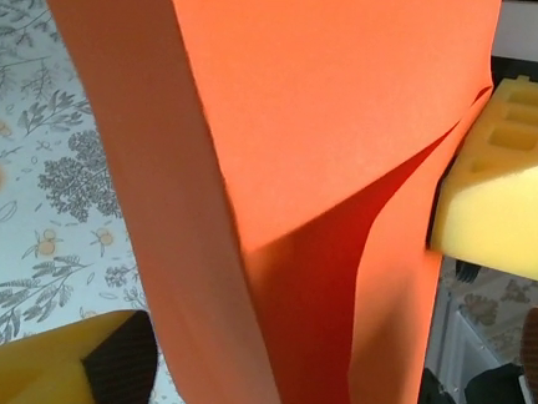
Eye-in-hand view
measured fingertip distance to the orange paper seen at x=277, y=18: 0.06 m
